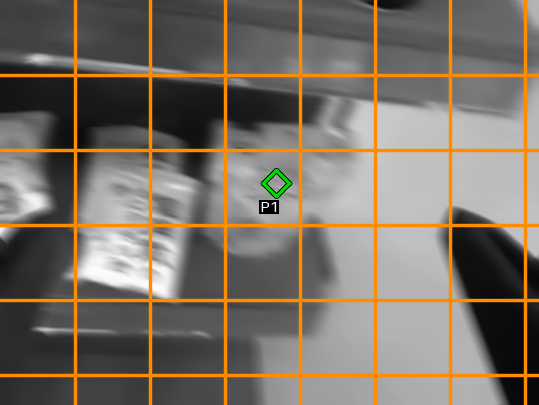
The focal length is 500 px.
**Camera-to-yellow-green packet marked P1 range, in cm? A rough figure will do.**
60 cm.

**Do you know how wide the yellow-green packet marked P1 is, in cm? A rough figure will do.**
15 cm.

